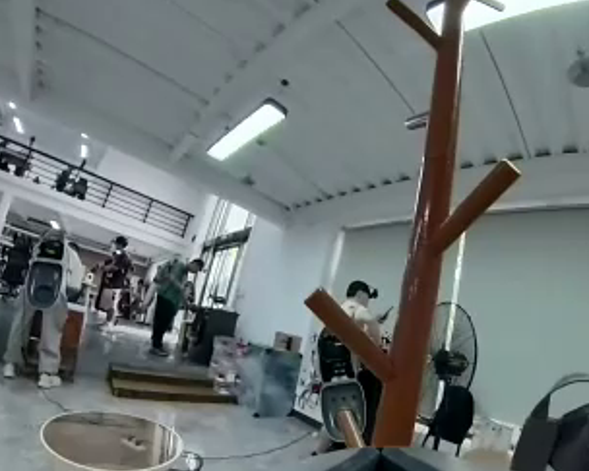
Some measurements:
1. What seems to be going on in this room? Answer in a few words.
People working in a workshop
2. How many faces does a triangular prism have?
A triangular prism has five faces.
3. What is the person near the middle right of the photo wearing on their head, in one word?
Cap
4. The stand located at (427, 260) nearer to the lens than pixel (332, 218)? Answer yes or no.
Yes
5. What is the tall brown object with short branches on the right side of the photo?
It looks like a wooden coat rack.
